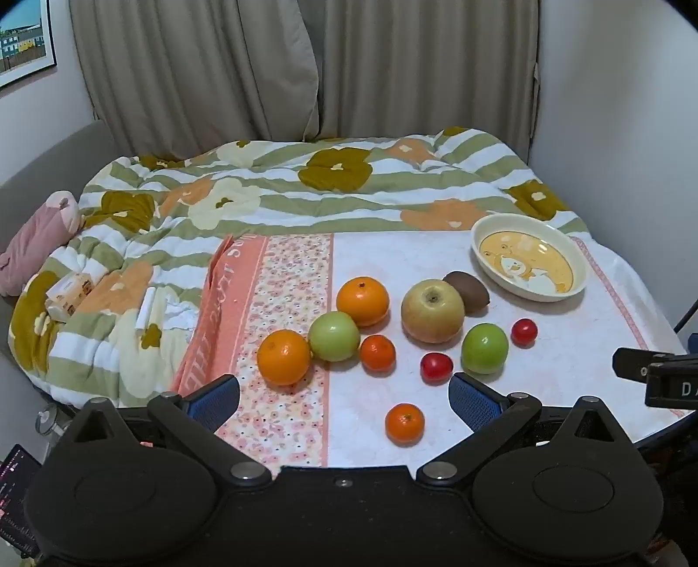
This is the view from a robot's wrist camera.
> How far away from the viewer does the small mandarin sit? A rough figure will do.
Approximately 272 mm.
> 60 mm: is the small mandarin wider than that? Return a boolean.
False
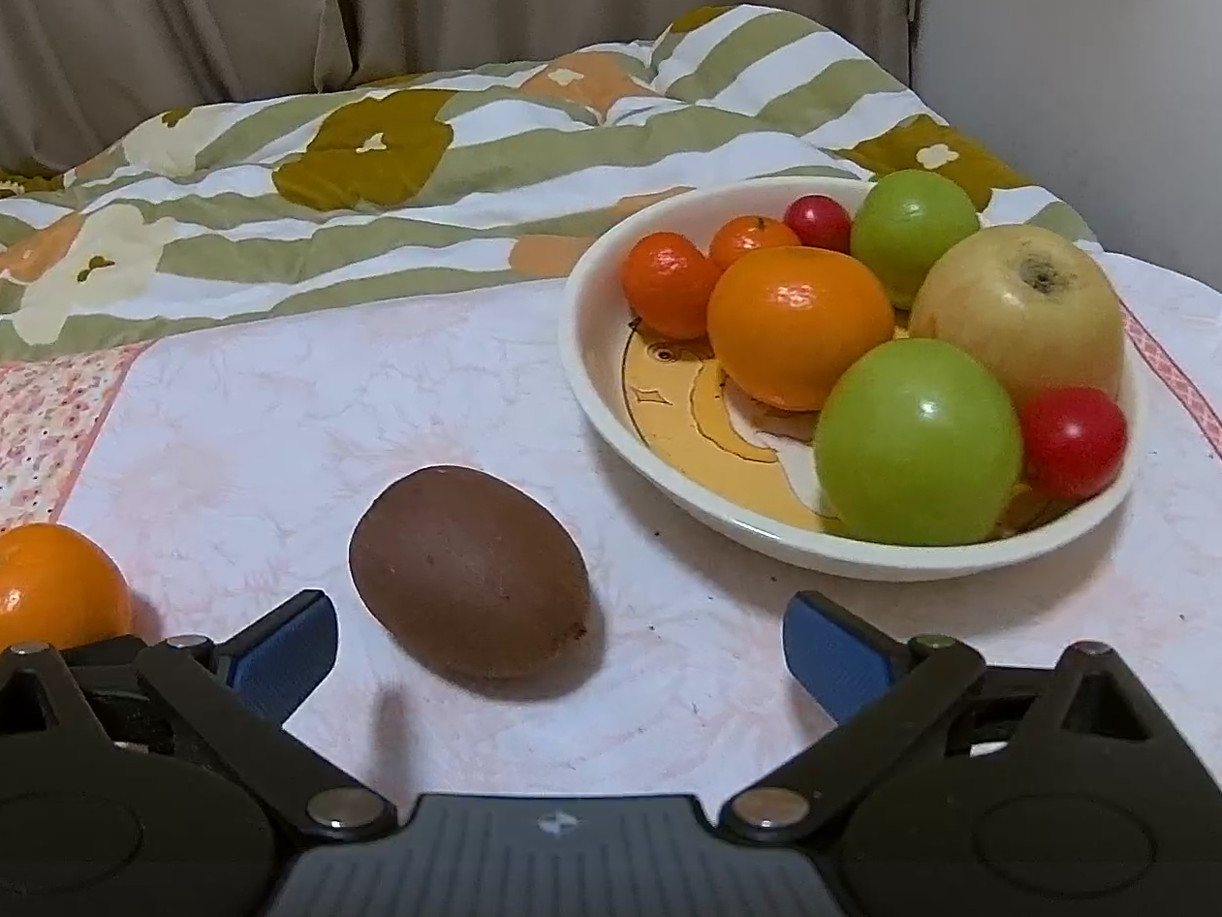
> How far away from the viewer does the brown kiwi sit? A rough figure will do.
Approximately 161 mm.
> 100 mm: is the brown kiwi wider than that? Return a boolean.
False
